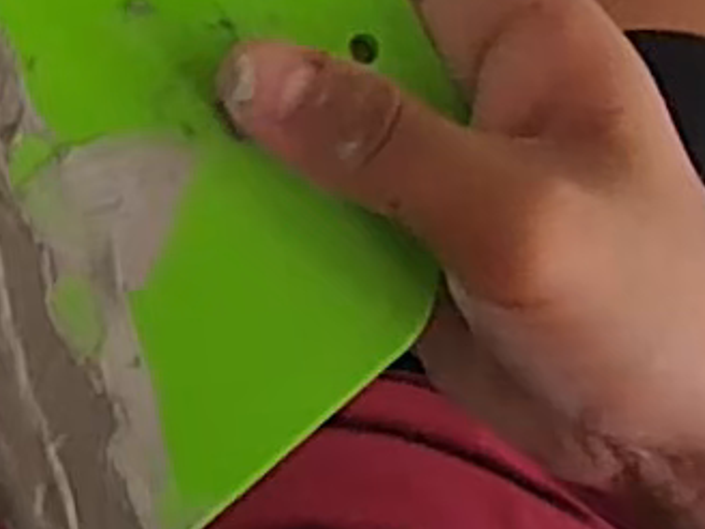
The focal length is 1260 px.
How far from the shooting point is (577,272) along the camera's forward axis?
0.210 metres

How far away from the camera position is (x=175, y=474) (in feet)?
0.709

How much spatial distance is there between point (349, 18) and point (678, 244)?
0.071 m

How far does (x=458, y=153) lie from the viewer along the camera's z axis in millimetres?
208

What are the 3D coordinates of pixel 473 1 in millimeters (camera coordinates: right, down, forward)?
(22, -48, 229)

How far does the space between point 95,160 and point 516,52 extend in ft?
0.252

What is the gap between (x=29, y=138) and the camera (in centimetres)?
21.4

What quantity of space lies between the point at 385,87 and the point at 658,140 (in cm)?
5.1

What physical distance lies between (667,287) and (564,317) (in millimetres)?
20

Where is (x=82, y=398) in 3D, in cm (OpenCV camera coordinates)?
(-4.6, 2.3, 21.3)

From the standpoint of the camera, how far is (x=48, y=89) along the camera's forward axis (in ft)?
0.708

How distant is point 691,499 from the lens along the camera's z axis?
25.7cm

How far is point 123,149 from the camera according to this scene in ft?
0.716

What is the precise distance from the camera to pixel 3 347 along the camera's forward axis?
210 millimetres

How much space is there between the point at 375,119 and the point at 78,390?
0.222ft

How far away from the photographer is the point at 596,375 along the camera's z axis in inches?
8.62

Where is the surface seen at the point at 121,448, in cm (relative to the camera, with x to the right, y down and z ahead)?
(-3.9, 3.1, 21.4)
